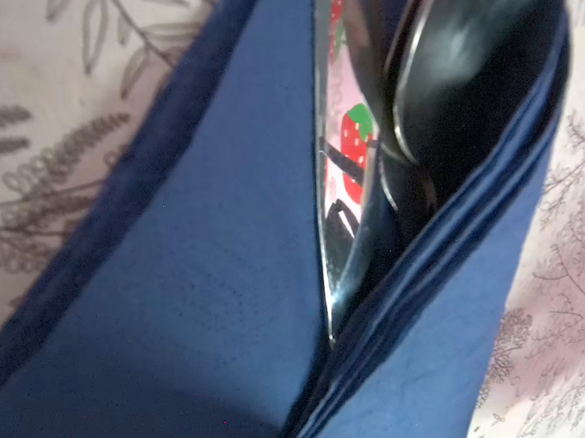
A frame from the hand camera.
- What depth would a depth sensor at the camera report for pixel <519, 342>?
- 16.8cm
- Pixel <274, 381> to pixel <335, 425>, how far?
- 2.1cm
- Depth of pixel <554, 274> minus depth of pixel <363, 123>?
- 8.8cm
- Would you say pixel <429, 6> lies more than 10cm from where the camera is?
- No
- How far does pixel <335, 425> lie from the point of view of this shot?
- 9.2cm
